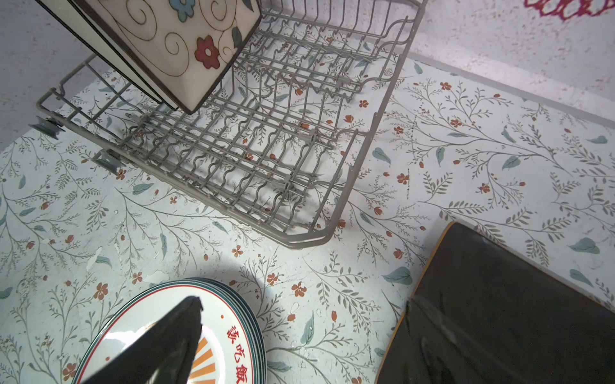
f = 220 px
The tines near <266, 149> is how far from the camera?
33.5 cm
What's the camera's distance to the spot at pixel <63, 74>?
46.2 cm
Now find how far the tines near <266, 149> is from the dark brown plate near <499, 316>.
33.7 cm
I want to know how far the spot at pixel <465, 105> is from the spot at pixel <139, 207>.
53.7 cm
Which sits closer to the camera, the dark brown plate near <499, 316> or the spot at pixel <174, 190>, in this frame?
the dark brown plate near <499, 316>
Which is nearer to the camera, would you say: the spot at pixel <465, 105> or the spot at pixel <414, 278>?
the spot at pixel <414, 278>
